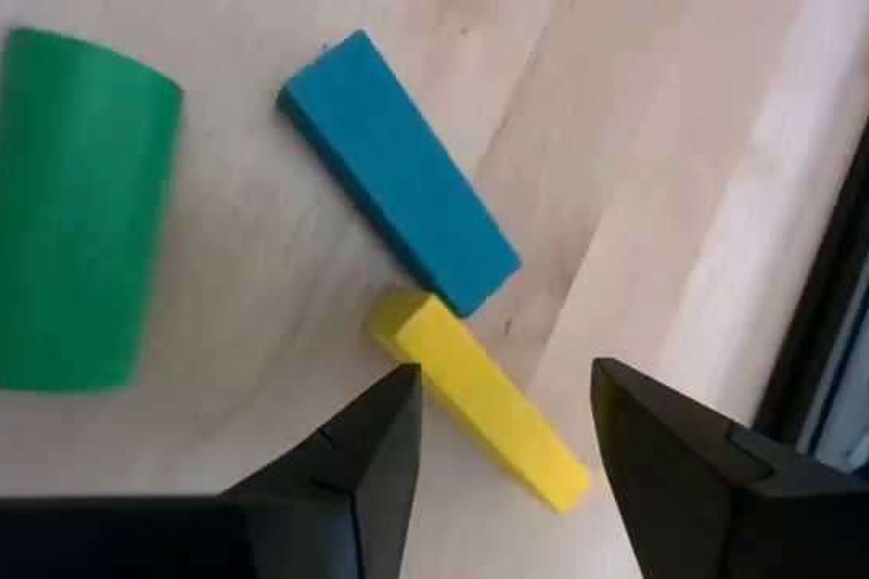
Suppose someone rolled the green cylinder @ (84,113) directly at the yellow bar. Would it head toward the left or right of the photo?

right

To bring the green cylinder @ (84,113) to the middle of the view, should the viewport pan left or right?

left

